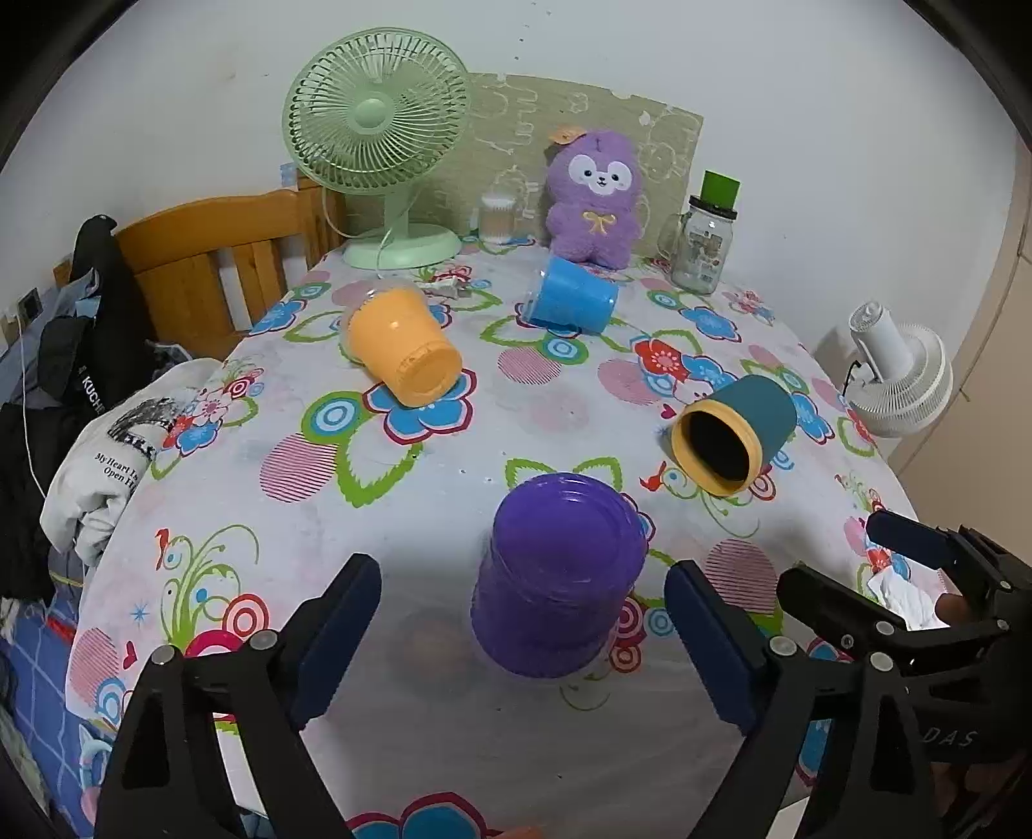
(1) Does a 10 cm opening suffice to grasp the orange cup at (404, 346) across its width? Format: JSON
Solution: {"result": true}
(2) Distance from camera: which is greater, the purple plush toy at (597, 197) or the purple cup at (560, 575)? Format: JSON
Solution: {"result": "purple plush toy"}
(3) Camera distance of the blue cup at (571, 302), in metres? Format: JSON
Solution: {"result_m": 0.344}
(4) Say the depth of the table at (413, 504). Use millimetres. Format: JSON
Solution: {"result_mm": 224}
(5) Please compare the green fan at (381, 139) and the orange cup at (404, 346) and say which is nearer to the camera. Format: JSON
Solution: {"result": "orange cup"}
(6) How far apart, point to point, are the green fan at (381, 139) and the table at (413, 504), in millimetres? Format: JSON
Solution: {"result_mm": 382}
